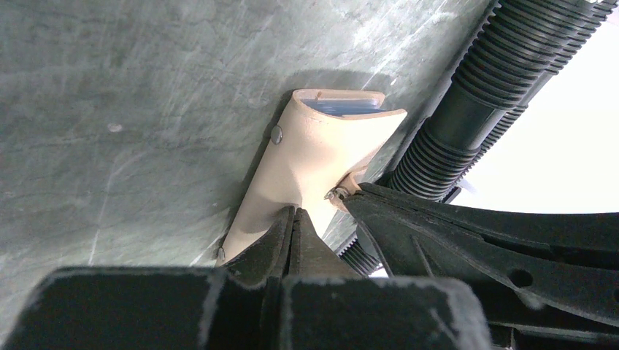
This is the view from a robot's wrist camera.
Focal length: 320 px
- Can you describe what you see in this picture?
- A tan sleeve-like holder with metal studs lies on a scuffed dark grey surface, with my black gripper fingers at it and a black ribbed hose behind.
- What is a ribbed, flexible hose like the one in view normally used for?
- It is normally used to carry air or to enclose and protect cables.
- Depth reading at the point at (332, 149), in centimeters? Format: JSON
- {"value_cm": 12.6}
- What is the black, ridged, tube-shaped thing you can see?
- A corrugated hose
- The point at (77, 192) closer than the point at (444, 208)? Format: JSON
- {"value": true}
